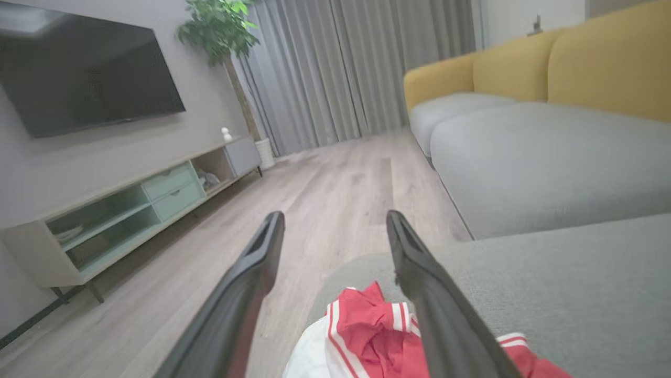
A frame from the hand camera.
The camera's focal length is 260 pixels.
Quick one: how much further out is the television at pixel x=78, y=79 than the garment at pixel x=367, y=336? 1.27m
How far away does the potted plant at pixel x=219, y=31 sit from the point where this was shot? 2.62m
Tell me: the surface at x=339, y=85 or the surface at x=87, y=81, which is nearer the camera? the surface at x=87, y=81
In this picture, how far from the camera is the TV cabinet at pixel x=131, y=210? 1.56m
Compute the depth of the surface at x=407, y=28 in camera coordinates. 3.08m
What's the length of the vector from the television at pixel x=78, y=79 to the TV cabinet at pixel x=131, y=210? 0.89m
